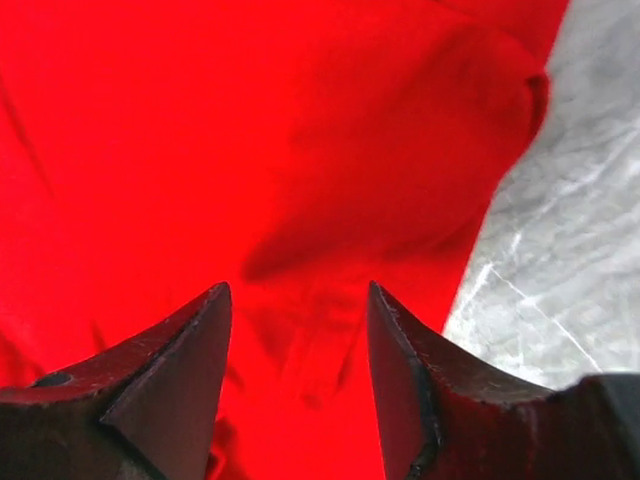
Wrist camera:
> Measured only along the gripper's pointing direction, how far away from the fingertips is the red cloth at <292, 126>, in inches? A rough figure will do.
around 2 inches
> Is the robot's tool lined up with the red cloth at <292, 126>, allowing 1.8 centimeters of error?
no
